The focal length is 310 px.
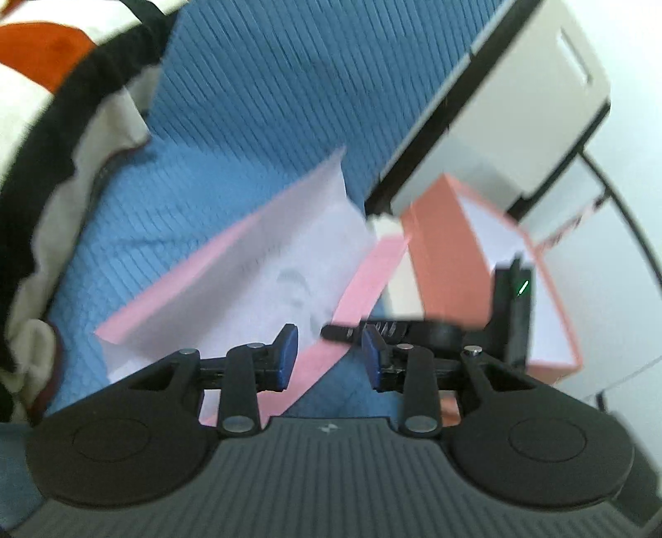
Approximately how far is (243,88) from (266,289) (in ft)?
0.817

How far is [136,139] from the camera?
282 millimetres

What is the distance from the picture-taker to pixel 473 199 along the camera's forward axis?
528mm

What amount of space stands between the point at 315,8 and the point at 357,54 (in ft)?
0.259

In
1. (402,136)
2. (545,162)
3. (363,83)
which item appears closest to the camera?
(363,83)

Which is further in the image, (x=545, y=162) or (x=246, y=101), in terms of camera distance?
(x=545, y=162)

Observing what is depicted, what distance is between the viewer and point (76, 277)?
21.2 centimetres

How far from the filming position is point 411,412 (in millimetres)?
64

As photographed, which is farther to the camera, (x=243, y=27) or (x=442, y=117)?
(x=442, y=117)

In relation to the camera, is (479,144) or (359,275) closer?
(359,275)

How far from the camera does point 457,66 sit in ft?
1.150

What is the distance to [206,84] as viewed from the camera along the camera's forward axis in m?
0.319

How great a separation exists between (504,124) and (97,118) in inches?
23.99

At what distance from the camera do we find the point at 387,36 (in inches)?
11.98

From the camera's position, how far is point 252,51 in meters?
0.301

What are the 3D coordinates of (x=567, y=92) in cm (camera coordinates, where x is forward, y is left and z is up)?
(39.7, -45.9, 33.1)

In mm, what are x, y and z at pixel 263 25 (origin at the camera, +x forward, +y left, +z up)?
(280, 78, 280)

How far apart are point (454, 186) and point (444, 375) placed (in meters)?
0.459

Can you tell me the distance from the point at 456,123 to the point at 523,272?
365 millimetres

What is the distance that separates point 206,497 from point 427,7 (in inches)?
18.51

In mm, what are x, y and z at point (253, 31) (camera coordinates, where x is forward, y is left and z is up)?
(284, 91, 274)

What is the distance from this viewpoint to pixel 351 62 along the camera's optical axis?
31.9cm

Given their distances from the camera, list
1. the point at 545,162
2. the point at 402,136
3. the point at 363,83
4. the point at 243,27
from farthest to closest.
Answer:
the point at 545,162 → the point at 402,136 → the point at 363,83 → the point at 243,27
